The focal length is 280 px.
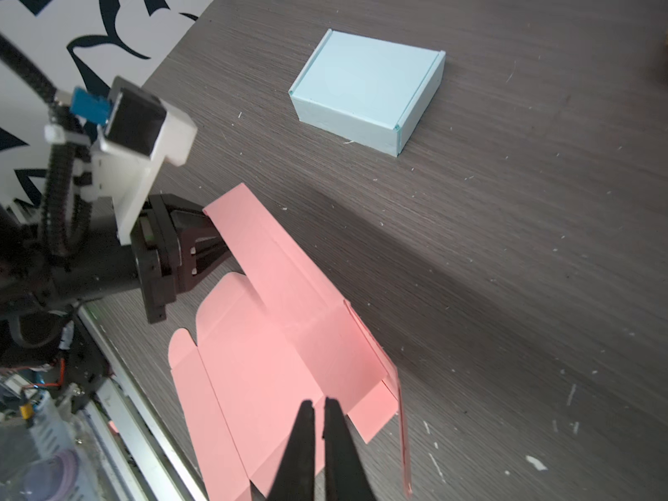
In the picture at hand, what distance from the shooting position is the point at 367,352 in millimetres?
154

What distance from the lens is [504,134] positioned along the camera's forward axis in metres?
0.31

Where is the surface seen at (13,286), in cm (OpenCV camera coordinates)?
(-19.5, 2.0, 15.9)

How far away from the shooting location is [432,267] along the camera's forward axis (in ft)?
0.93

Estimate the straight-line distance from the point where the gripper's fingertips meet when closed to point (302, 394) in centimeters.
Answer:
14.8

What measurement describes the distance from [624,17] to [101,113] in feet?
1.65

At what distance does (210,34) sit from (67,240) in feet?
1.61

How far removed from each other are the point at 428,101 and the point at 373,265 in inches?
7.67

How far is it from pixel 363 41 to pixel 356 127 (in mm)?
107

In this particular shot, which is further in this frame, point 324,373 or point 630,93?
point 630,93

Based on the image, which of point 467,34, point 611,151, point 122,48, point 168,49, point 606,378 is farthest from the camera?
point 168,49

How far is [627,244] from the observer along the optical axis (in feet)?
0.83

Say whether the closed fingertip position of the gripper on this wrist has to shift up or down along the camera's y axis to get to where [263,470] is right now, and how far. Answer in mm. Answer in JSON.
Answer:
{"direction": "down", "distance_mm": 111}

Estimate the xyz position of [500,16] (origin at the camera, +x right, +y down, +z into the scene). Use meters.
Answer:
(0.206, -0.272, 0.362)

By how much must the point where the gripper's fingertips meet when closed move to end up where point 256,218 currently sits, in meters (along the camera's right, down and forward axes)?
(-0.054, -0.074, 0.118)

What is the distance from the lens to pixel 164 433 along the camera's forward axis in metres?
0.29

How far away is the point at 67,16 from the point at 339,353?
0.67 meters

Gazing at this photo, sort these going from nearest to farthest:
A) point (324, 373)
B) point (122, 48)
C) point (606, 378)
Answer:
1. point (324, 373)
2. point (606, 378)
3. point (122, 48)

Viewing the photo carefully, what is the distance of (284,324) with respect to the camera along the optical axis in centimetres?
15.6

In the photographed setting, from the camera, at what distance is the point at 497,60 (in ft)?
1.12

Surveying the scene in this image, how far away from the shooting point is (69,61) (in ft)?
1.53

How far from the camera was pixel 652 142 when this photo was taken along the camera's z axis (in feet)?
0.91

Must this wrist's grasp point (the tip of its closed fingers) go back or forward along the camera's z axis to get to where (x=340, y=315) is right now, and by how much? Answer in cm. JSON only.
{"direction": "forward", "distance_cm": 6.2}

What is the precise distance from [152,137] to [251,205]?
3.05 inches

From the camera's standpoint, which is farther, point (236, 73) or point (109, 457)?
point (236, 73)

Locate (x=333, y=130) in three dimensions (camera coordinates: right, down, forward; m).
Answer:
(-0.003, -0.144, 0.360)

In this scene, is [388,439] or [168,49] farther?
[168,49]
